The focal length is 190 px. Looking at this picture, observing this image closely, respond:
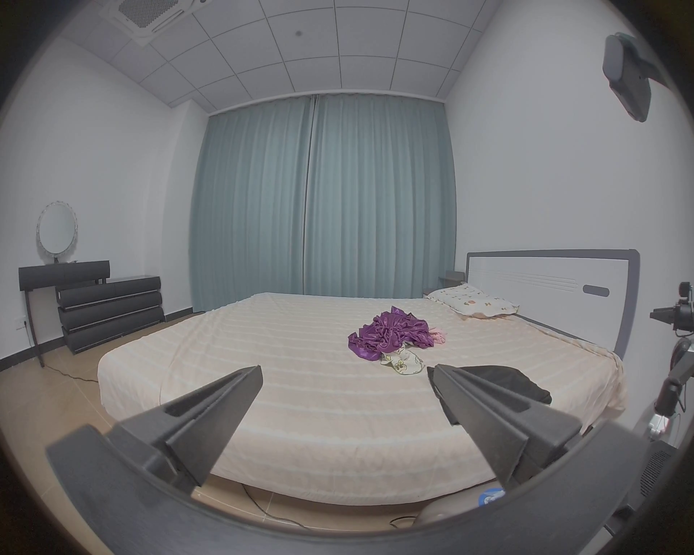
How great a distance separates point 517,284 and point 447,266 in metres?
1.02

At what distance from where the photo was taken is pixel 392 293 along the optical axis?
2.00m

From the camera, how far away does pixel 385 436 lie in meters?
0.30

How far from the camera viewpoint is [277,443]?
28.0 centimetres

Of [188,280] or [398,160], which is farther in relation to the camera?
[188,280]

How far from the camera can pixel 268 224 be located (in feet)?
6.52

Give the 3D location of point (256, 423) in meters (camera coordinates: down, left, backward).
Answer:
(0.308, 0.189, -0.309)

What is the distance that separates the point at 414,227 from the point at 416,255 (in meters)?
0.30

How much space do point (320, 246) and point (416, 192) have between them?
1.22 metres

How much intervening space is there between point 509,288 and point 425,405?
1.20 meters

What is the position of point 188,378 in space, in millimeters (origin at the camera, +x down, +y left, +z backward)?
(288, 448, -397)

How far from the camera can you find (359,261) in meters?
1.99

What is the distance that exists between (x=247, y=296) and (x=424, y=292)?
205.6 centimetres

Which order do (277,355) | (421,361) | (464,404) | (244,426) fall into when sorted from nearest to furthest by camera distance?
(464,404)
(244,426)
(421,361)
(277,355)

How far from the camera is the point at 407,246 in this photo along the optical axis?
6.437 feet

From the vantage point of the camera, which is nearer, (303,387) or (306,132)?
(303,387)

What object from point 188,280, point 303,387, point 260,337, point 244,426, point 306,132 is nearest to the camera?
point 244,426

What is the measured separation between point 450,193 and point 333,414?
2314 millimetres

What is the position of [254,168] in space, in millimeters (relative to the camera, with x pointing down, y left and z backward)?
(-1307, 1098, -1927)

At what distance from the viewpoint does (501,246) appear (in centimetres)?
117.7

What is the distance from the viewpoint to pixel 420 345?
697mm

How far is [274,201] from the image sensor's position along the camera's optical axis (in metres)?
1.96

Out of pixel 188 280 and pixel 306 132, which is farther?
pixel 188 280
